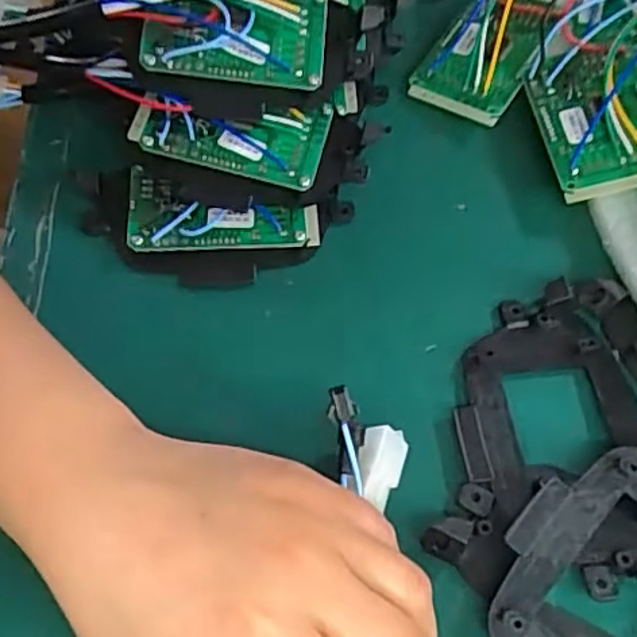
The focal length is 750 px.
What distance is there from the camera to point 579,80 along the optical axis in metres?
0.35

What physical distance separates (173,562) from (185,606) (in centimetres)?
1.3

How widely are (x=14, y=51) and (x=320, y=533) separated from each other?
0.26 metres

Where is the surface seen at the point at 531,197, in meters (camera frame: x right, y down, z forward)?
(0.094, -0.054, 0.343)

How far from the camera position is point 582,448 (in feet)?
0.94

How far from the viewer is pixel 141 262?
0.32m

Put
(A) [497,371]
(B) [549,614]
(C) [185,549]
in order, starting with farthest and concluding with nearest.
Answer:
(A) [497,371], (B) [549,614], (C) [185,549]

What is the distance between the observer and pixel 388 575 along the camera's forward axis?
215 millimetres

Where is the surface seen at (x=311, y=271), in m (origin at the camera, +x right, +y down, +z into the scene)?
(-0.004, -0.020, 0.320)

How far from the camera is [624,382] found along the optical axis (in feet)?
0.99

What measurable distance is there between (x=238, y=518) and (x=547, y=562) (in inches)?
4.43

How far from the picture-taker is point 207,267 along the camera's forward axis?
32.1 cm

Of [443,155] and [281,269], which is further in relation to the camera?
[443,155]

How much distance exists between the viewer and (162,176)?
1.069 feet

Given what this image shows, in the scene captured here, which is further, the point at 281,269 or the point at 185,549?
the point at 281,269

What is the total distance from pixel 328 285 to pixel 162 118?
3.95 inches

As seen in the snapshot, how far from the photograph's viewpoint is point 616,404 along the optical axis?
11.70 inches

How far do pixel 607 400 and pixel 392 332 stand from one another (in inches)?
3.41

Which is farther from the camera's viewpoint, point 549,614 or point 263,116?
point 263,116

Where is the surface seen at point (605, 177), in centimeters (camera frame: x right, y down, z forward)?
(12.3, -6.1, 33.5)

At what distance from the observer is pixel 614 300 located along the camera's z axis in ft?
1.02

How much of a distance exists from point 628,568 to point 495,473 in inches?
2.05

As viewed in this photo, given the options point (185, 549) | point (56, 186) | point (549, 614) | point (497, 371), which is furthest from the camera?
point (56, 186)
